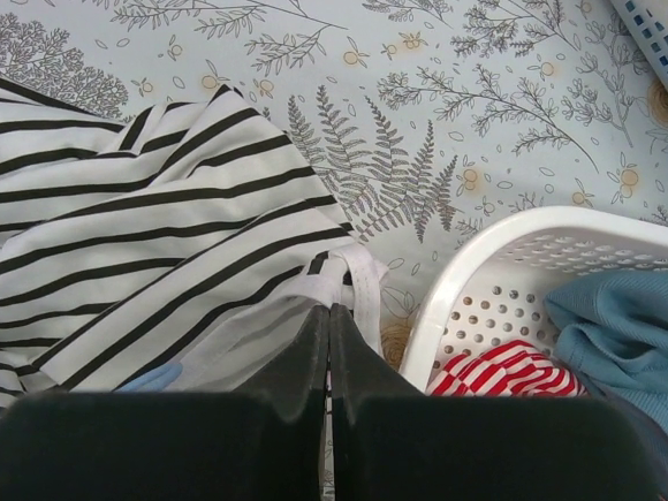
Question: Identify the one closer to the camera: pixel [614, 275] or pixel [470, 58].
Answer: pixel [614, 275]

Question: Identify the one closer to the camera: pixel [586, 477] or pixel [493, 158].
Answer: pixel [586, 477]

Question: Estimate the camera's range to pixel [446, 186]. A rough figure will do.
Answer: That's 290 millimetres.

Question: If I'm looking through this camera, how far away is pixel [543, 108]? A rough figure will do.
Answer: Maybe 303 millimetres.

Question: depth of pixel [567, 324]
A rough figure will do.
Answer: 265 millimetres.

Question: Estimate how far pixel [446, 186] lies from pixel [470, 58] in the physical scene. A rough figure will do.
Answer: Around 87 millimetres, point to point.

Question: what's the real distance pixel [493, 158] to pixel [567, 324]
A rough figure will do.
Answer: Best guess: 113 millimetres.

